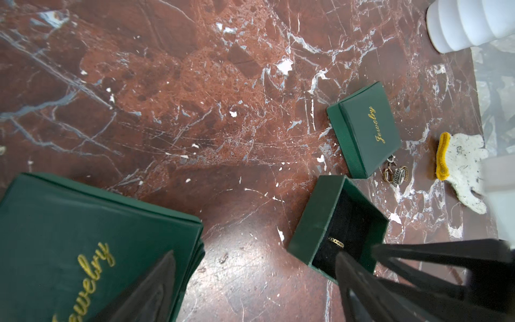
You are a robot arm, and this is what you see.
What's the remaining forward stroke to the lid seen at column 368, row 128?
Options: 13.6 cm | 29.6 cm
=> 13.6 cm
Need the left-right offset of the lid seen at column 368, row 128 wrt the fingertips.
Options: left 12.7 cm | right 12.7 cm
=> right 12.7 cm
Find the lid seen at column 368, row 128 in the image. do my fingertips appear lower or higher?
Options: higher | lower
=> lower
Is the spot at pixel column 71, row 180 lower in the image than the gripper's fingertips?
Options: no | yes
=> no
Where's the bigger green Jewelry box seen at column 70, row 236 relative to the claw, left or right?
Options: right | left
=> left
